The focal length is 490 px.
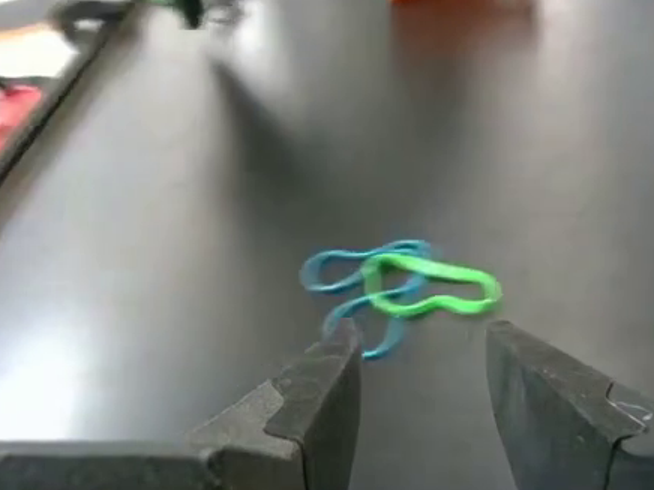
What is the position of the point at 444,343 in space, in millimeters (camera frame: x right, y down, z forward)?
(60, 50, 240)

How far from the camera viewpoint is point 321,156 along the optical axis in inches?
13.75

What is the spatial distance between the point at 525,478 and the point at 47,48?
3020mm

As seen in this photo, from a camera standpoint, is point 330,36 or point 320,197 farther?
point 330,36

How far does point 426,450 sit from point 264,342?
109 millimetres

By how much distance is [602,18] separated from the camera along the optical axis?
13.36 inches

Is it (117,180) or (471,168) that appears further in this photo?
(117,180)

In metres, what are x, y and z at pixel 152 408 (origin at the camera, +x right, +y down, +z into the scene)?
(-0.096, 0.091, 0.278)

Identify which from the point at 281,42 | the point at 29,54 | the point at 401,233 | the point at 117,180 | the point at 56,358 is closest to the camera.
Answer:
the point at 401,233

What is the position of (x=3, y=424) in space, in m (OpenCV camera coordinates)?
(-0.191, 0.107, 0.307)

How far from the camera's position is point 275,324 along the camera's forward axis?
28.2 cm

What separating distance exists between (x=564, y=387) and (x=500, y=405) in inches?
1.01

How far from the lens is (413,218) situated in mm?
293

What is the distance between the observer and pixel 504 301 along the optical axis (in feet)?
0.794

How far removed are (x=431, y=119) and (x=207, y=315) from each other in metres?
0.198

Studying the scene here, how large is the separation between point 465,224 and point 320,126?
14.6cm

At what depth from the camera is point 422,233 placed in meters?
0.284

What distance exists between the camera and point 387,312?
0.857ft

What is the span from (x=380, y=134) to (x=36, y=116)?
0.340m

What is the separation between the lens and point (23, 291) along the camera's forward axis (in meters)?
0.370

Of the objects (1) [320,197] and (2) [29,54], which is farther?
(2) [29,54]

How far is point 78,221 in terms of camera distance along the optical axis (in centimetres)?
39.6

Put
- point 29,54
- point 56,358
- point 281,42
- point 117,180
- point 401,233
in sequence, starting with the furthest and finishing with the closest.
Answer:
point 29,54 > point 281,42 > point 117,180 > point 56,358 > point 401,233
